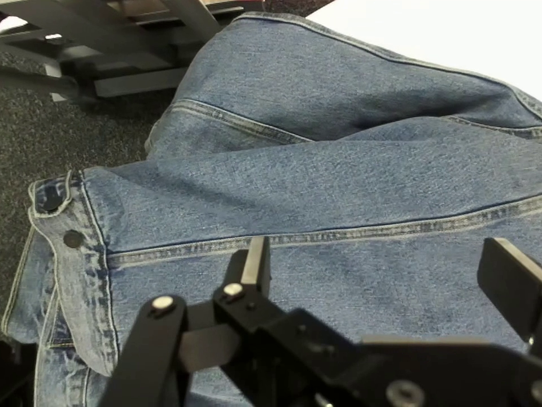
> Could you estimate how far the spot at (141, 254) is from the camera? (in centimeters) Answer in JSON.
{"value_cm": 36.8}
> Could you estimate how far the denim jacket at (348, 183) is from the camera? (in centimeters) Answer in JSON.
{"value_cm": 33.5}
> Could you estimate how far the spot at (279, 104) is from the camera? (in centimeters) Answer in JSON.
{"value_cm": 37.9}
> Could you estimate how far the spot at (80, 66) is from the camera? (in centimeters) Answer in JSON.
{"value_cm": 108.0}
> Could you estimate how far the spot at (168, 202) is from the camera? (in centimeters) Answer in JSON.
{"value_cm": 36.6}
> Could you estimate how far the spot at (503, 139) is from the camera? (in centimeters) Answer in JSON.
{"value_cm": 31.7}
